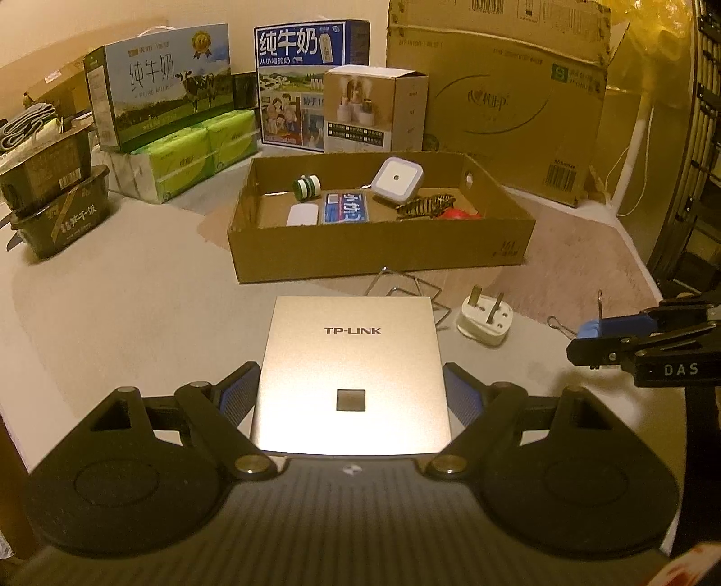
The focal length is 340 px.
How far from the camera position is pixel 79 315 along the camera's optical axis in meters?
0.30

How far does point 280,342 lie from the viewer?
0.503 feet

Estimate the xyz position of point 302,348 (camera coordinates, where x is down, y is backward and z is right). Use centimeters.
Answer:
(2.9, -15.1, -2.3)

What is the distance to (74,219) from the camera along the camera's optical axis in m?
0.40

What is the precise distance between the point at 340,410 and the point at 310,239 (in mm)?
212

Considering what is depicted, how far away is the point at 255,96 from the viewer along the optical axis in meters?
0.65

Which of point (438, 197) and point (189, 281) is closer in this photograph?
point (189, 281)

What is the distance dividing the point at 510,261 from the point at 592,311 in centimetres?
12.2

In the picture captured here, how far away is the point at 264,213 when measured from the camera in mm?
454

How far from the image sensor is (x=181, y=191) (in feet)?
1.69

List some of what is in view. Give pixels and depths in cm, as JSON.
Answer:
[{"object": "green-white spool", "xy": [308, 186], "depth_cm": 46.6}, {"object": "white night light", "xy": [398, 178], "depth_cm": 46.0}, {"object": "large cardboard carton", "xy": [496, 99], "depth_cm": 47.6}, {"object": "flat silver TP-LINK panel", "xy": [356, 352], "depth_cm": 15.0}, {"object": "open cardboard box", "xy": [379, 257], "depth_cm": 34.4}]

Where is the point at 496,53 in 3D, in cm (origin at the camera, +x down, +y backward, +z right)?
(-38.5, -42.2, 24.1)

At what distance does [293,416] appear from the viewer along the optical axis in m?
0.13

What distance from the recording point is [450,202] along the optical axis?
48.3 centimetres

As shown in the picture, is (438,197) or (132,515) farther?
(438,197)

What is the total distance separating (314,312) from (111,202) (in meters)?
0.59

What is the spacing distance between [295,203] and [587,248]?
1.466 ft

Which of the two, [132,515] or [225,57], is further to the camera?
[225,57]
